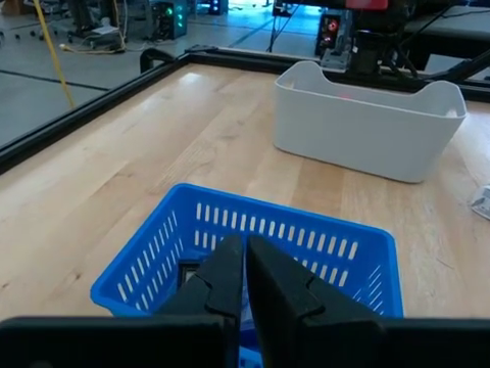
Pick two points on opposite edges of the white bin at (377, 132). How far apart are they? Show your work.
True span ≈ 18.1 cm
Edges: (276, 109), (452, 135)
Span in the image = √((452 - 276)² + (135 - 109)²) = 178 px
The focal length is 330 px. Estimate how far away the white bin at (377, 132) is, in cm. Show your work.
Distance from the camera = focal length · true span / span in the image = 330 · 18.1 / 178 = 33.6 cm
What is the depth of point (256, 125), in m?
0.494
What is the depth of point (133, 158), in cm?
40.5
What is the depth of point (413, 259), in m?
0.280
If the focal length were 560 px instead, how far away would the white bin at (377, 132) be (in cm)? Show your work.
Distance from the camera = focal length · true span / span in the image = 560 · 18.1 / 178 = 56.9 cm
